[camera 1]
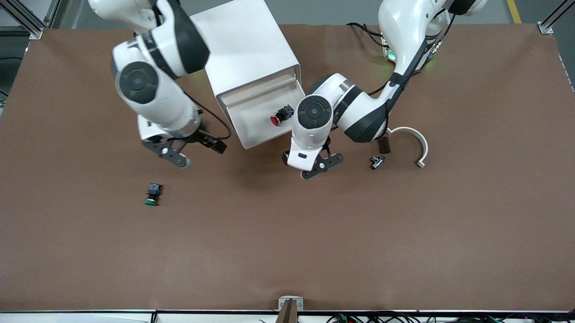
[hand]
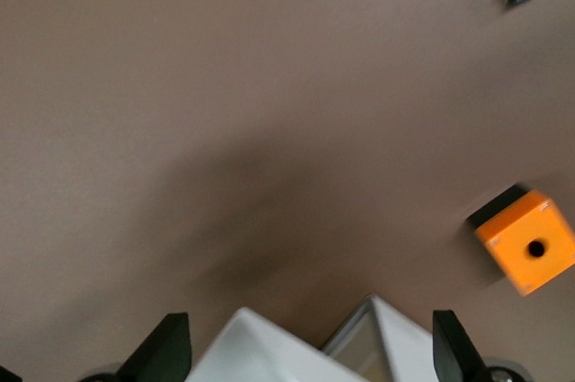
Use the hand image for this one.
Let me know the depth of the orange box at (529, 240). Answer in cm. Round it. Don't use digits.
Forty-one centimetres.
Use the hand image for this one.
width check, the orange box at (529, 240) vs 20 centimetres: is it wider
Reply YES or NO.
NO.
